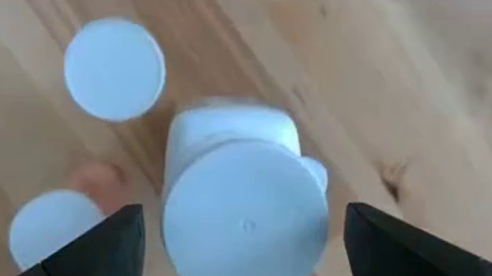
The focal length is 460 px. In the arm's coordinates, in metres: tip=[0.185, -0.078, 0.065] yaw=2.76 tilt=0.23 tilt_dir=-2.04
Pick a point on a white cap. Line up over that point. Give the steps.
White cap: pixel (112, 55)
Going straight down, the gripper lands at: (252, 222)
Gap right in the picture ~ -0.035 m
Gap up in the picture ~ 0.040 m
Picture right, in the arm's axes = (cos(yaw), sin(yaw)) = (cos(2.76), sin(2.76)) = (-0.928, 0.372)
Picture up, in the arm's axes = (-sin(yaw), cos(yaw)) = (-0.372, -0.928)
Move = gap right * picture right + gap up * picture up = -0.035 * (-0.928, 0.372) + 0.040 * (-0.372, -0.928) = (0.018, -0.050) m
Goal = tip + move = (0.185, -0.078) + (0.018, -0.050) = (0.203, -0.128) m
Distance to move = sqrt(0.018**2 + (-0.050)**2) = 0.053 m
Lined up already (within 0.02 m)? 0.053 >= 0.02, so no
